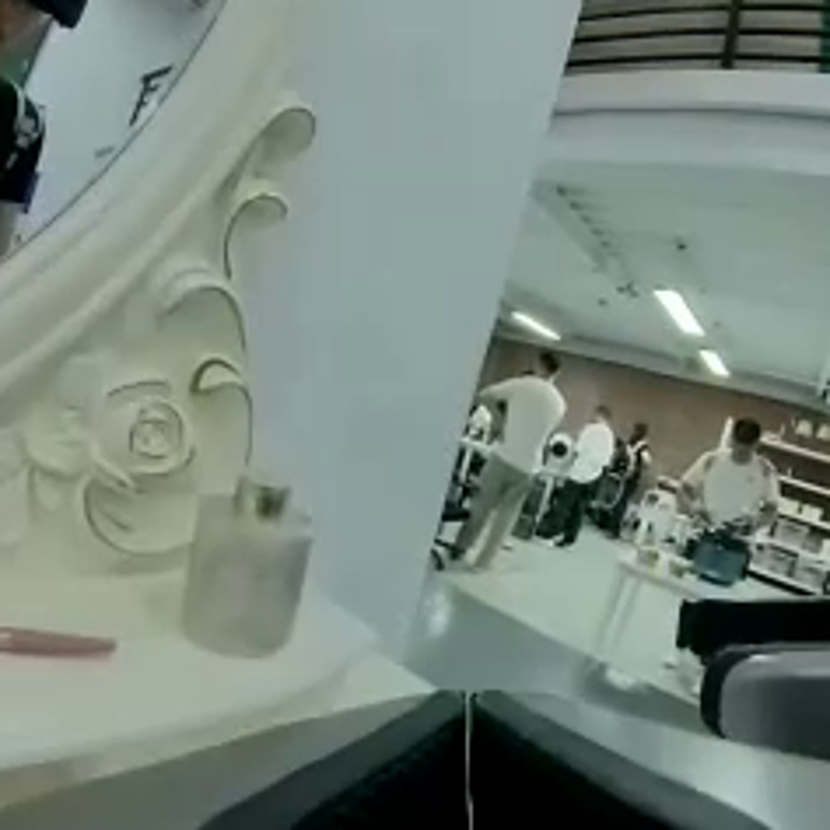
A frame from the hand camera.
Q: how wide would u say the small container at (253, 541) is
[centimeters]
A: Just about 6.3 cm.
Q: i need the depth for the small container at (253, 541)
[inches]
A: Roughly 10.5 in.
